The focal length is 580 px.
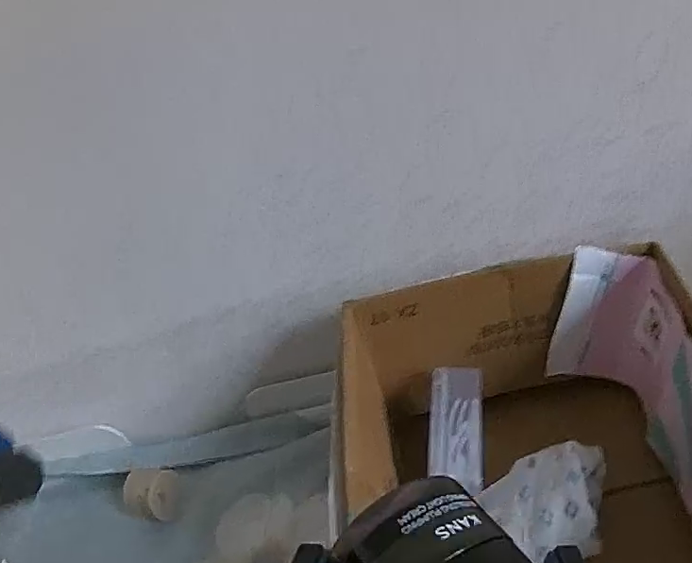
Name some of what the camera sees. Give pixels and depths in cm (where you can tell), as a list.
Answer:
- open cardboard box [368,414]
- beige round lid [156,494]: 35.0 cm
- patterned pouch [552,494]: 24.3 cm

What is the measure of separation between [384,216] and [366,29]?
3.80 inches

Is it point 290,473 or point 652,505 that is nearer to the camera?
point 652,505

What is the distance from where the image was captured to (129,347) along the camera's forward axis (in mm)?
350

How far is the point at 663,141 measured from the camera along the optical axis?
0.843 feet

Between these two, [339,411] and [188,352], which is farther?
[188,352]

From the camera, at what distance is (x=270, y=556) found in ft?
1.006

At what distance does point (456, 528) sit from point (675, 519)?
8.92 inches

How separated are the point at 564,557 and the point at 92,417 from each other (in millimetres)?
371

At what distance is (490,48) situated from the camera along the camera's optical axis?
24.0 centimetres

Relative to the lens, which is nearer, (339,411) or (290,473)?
(339,411)

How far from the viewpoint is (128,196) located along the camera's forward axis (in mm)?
291

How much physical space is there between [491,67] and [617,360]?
0.183 metres

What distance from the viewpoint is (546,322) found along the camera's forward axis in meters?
0.308

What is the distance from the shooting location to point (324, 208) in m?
0.293

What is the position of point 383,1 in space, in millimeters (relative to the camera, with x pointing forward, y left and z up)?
(231, -12, 122)

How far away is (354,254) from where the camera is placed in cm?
30.8

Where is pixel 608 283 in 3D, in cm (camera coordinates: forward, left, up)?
(29.1, -14.0, 0.3)
